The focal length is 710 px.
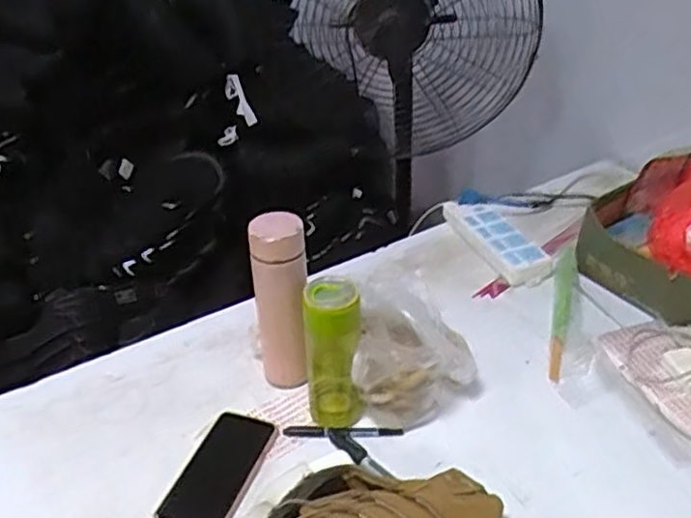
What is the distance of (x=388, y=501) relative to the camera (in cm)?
62.5

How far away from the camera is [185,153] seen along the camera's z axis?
6.288ft

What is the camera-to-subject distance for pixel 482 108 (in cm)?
157.9

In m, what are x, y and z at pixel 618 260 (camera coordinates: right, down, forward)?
(0.419, 0.002, 1.085)

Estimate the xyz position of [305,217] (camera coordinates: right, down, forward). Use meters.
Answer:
(-0.117, -0.121, 2.079)

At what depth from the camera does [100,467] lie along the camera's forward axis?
0.833 m

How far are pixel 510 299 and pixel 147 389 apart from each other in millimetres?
555

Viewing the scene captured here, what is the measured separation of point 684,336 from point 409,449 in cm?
42.7

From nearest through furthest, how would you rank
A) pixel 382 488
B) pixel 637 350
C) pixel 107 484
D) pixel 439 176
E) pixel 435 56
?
pixel 382 488 < pixel 107 484 < pixel 637 350 < pixel 435 56 < pixel 439 176

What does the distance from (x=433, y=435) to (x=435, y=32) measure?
89.2 cm

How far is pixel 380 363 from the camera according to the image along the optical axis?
80.2 centimetres

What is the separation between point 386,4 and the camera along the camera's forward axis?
4.642ft

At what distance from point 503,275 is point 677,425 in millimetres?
353

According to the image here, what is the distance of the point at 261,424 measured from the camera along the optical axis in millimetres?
888

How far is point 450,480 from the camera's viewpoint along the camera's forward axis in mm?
713

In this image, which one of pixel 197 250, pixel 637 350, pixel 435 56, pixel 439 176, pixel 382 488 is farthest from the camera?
pixel 197 250

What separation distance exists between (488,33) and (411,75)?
7.21 inches

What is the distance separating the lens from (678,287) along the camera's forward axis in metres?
0.980

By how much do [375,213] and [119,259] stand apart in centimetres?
75.9

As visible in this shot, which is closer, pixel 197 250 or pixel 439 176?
pixel 439 176

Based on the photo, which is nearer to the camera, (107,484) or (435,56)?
(107,484)

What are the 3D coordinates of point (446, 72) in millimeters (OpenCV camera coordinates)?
(218, -399, 1514)
